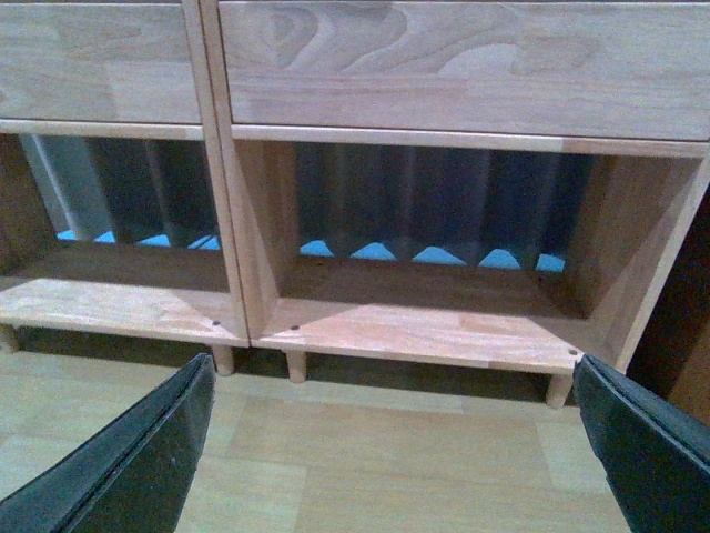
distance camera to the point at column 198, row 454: 0.09 m
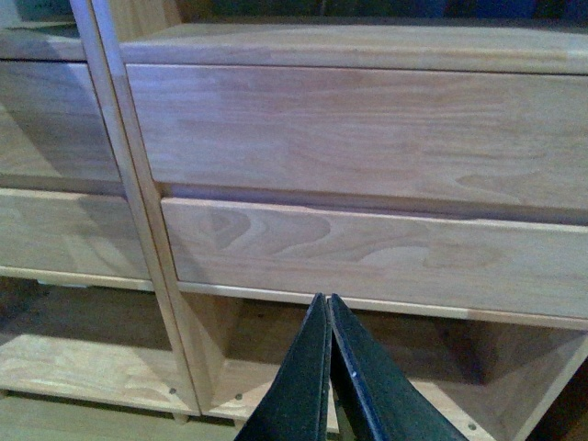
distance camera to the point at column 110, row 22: 0.33 m
